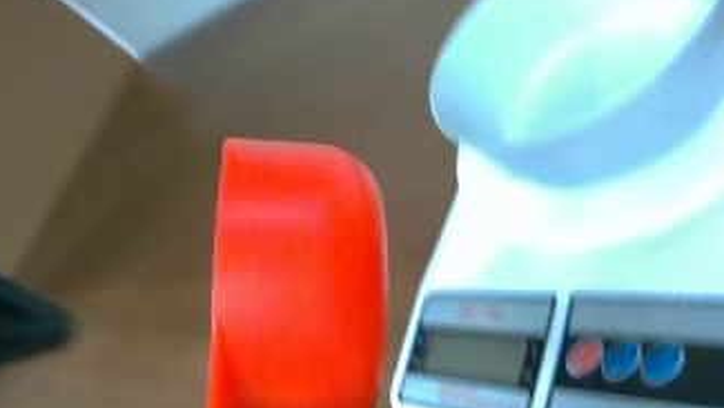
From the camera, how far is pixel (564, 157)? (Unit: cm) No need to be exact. 29 centimetres
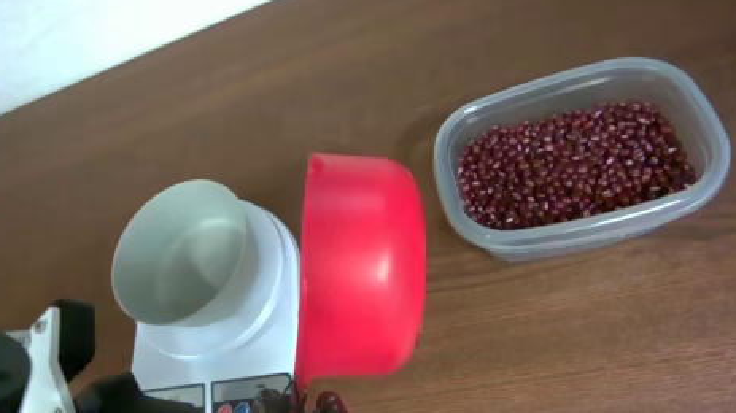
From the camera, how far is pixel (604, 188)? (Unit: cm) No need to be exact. 35 centimetres
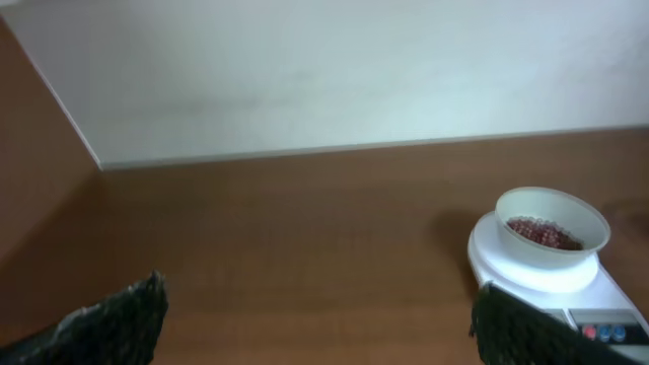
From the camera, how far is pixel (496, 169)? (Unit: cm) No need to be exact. 65 centimetres
